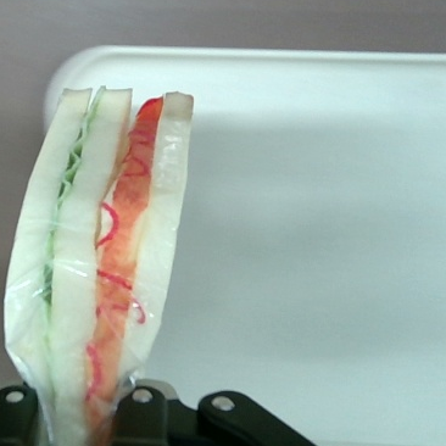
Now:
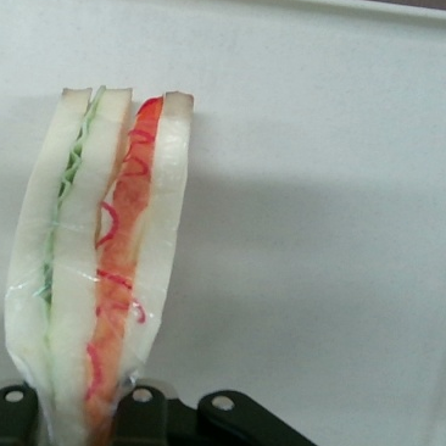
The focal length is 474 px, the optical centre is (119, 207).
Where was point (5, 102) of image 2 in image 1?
[307, 160]
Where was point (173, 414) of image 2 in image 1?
on the gripper
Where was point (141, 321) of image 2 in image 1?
moved
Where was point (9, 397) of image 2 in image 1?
on the gripper
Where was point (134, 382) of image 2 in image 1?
on the gripper
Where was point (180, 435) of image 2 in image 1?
on the gripper
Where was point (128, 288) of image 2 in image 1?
moved
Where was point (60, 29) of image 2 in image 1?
[355, 100]
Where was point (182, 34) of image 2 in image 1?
out of view
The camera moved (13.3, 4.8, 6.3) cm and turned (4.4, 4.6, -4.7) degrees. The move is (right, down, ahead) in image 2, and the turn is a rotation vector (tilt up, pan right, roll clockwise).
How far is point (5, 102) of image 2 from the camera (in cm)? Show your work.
In image 1: (307, 160)
Lens distortion: small
With the camera's turn undone = (307, 160) rotated by (-4.4, -4.6, 4.7) degrees = (265, 211)
Parallax in x = 265 - 5 = 260 px
Pixels from centre = 265 - 119 = 146 px
Depth = (focal length * move right - pixels from centre * move ahead) / parallax = (474 * 13.3 - 146 * 6.3) / 260 = (6304.2 - 919.8) / 260 = 5384.4 / 260 = 20.7 cm
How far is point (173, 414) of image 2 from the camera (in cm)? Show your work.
In image 1: it moves with the camera, so can't triangulate
Estimated depth ≈ 11.3 cm
